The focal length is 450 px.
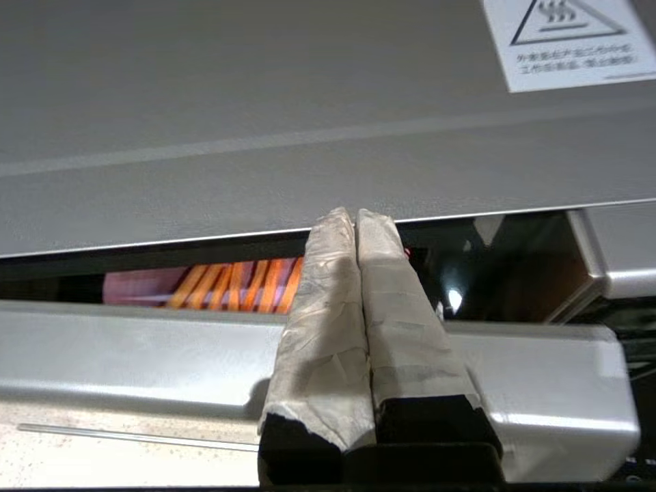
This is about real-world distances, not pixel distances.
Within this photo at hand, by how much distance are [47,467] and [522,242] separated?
1.482ft

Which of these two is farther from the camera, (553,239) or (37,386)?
(553,239)

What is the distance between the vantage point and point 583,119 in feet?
0.602

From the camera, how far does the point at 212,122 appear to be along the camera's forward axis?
196 mm

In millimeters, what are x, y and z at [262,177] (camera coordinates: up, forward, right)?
(28, 179, -27)

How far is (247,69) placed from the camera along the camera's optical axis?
0.212m

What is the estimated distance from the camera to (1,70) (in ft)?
0.741

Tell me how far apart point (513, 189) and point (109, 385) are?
0.153 meters

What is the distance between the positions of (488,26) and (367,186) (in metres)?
0.109

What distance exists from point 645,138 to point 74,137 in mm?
240

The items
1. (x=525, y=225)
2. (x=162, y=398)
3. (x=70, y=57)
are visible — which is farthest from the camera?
(x=70, y=57)

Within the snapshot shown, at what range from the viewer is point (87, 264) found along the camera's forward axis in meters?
0.173

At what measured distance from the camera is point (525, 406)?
113 millimetres

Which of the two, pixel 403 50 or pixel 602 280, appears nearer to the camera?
pixel 602 280

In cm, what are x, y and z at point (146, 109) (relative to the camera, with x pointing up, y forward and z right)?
(6.3, 20.3, -8.4)

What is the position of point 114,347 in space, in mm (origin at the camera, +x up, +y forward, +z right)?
(-31, 134, -66)

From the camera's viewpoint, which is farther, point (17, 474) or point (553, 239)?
point (17, 474)

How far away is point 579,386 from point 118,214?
16.8 centimetres

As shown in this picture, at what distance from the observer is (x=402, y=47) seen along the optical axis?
21.2 centimetres

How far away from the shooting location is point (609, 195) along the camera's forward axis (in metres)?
0.165

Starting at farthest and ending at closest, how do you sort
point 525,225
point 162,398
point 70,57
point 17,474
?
1. point 17,474
2. point 70,57
3. point 525,225
4. point 162,398

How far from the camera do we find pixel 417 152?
0.590 ft

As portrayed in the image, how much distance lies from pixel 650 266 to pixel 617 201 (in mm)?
26
